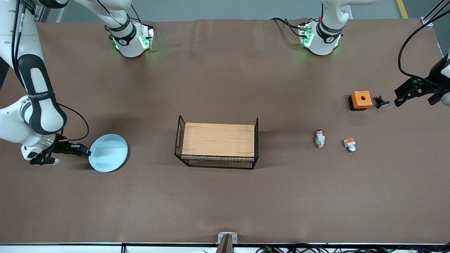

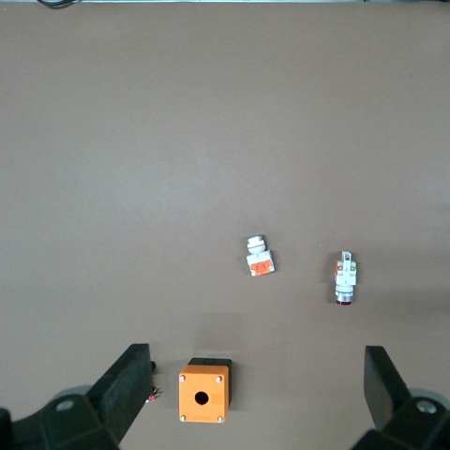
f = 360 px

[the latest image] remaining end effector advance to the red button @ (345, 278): 39.4 centimeters.
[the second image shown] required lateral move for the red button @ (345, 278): Right.
